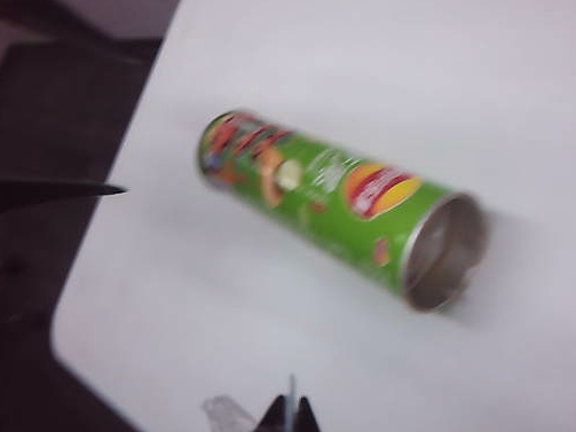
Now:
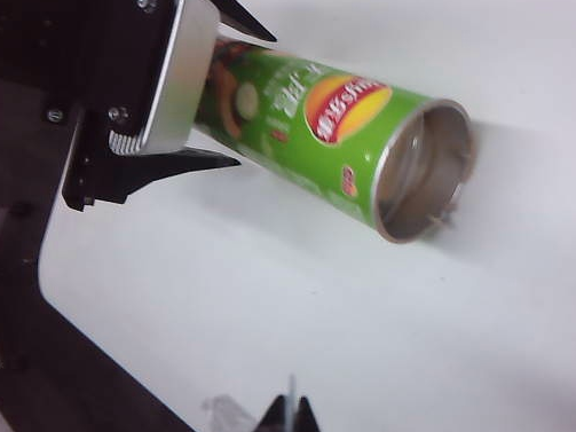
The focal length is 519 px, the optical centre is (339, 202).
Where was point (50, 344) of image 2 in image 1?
[25, 407]
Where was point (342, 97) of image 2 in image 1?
[378, 181]
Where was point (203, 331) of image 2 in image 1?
[219, 390]
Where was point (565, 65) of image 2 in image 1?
[567, 169]
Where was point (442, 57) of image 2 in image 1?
[460, 153]
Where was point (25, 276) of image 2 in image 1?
[9, 334]
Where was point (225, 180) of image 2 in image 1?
[252, 247]
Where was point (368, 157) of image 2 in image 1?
[400, 232]
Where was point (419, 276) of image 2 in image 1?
[434, 345]
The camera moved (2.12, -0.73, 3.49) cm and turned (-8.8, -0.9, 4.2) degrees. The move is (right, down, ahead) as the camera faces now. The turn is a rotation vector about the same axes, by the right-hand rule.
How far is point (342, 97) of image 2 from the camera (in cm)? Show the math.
In image 1: (378, 181)
Lens distortion: small
Corrected for the turn = (378, 181) rotated by (8.8, 0.9, -4.2) degrees = (382, 97)
Shift in x = 382 - 342 = 40 px
Pixels from centre = 382 - 339 = 43 px
Depth = (focal length · move right - pixels from centre · move ahead) / shift = (519 · 2.12 - 43 · 3.49) / 40 = (1100.28 - 150.07) / 40 = 950.21 / 40 = 23.8 cm
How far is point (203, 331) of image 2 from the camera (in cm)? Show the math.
In image 1: (219, 390)
Lens distortion: small
Corrected for the turn = (219, 390) rotated by (8.8, 0.9, -4.2) degrees = (243, 311)
Shift in x = 243 - 203 = 40 px
Pixels from centre = 243 - 339 = -96 px
Depth = (focal length · move right - pixels from centre · move ahead) / shift = (519 · 2.12 - (-96) · 3.49) / 40 = (1100.28 - (-335.04)) / 40 = 1435.32 / 40 = 35.9 cm
